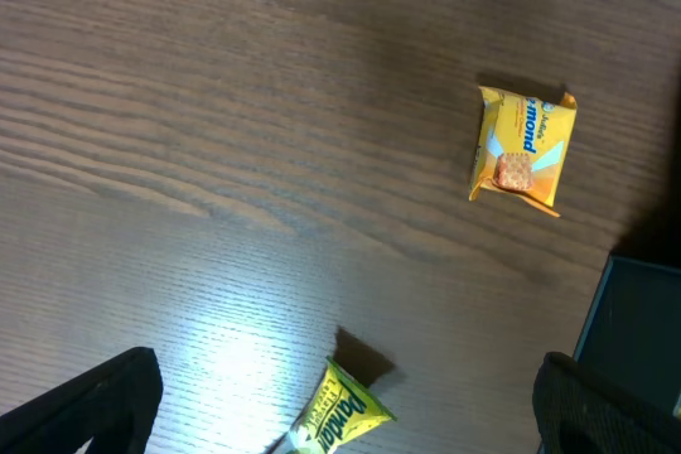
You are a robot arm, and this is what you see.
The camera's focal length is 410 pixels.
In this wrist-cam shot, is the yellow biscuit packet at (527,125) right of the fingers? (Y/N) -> Y
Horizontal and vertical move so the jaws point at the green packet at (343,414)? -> Right by 0.0 inches, down by 5.5 inches
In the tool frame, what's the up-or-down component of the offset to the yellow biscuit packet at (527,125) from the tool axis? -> Up by 0.8 inches
